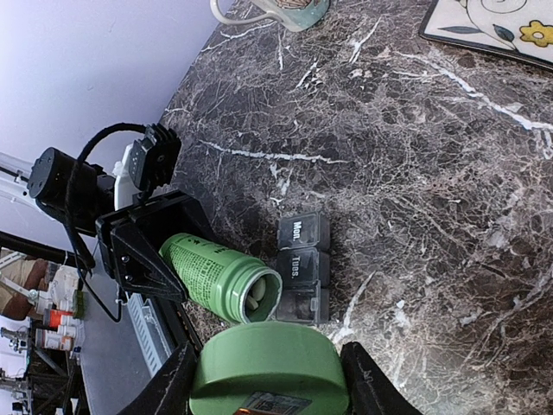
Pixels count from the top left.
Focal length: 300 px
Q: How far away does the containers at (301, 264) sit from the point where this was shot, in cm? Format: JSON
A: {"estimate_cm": 21.6}
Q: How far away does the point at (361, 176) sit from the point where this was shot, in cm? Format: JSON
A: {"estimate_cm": 22.9}
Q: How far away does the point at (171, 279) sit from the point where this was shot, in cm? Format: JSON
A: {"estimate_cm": 21.4}
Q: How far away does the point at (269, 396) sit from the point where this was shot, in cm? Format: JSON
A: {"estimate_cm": 7.0}
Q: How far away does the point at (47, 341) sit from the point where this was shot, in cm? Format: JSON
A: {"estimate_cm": 58.7}
